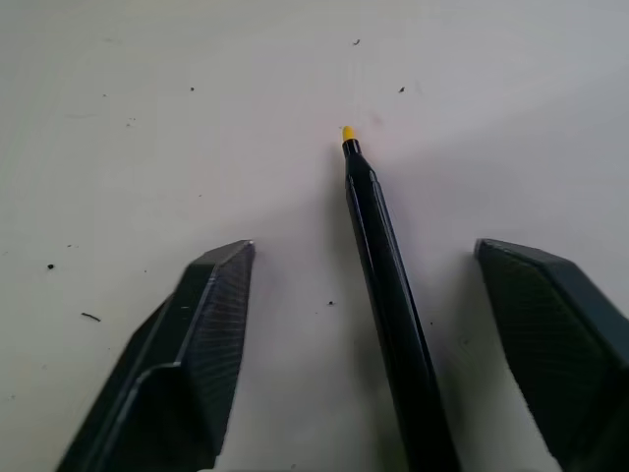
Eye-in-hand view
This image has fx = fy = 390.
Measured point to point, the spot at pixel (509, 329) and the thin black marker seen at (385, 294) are 28 mm apart.
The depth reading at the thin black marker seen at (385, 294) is 94 mm.
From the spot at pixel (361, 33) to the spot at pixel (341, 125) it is 42 mm.
